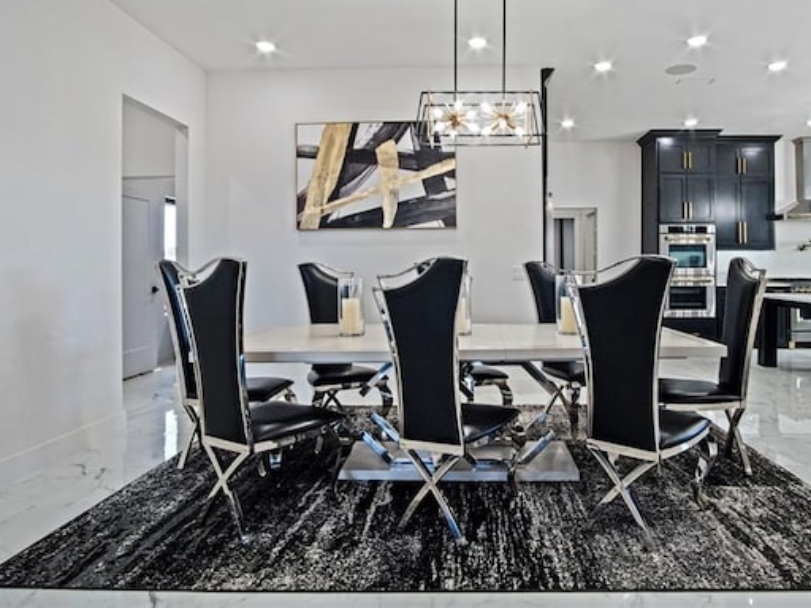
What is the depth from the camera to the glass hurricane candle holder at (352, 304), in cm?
293.2
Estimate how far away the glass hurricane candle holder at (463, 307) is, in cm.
296.6
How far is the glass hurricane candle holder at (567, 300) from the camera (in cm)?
293.6
